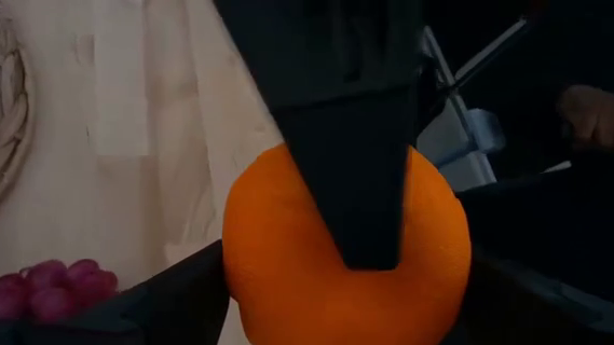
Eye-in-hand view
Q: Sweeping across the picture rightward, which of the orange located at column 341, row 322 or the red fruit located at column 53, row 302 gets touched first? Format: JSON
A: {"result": "the red fruit"}
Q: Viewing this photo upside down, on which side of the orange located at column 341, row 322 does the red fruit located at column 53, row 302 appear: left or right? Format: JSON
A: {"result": "right"}
